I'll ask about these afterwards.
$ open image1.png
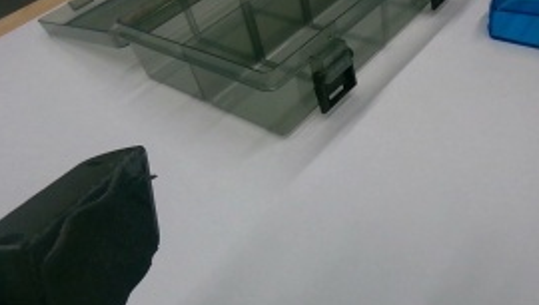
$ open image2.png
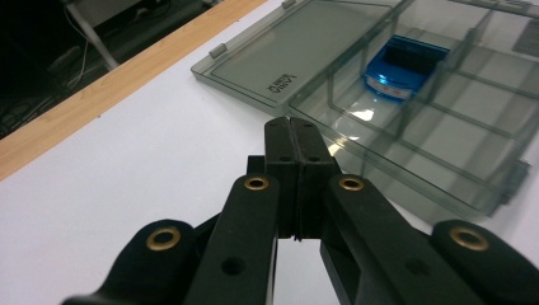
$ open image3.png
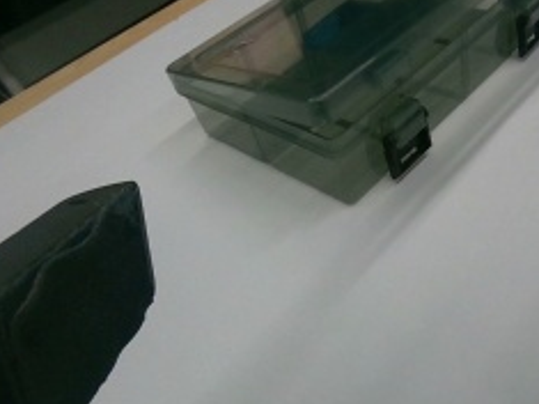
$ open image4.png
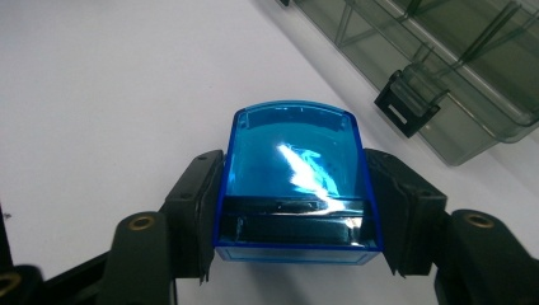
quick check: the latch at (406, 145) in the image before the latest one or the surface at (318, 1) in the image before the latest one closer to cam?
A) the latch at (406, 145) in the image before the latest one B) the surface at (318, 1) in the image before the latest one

A

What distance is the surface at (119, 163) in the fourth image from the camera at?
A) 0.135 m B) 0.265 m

A

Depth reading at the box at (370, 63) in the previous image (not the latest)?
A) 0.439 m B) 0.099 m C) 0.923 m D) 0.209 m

D

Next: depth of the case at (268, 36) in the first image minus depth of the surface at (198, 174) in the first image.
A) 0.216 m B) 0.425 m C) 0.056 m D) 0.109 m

C

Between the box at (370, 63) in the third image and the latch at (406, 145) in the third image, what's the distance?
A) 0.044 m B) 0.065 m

A

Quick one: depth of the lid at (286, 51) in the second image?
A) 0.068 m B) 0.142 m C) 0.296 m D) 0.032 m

C

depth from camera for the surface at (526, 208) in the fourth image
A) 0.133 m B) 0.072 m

A

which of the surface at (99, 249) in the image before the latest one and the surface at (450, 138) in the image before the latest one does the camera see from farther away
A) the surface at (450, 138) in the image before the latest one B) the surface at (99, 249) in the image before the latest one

A

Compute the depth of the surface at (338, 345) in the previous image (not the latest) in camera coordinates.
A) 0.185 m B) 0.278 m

A

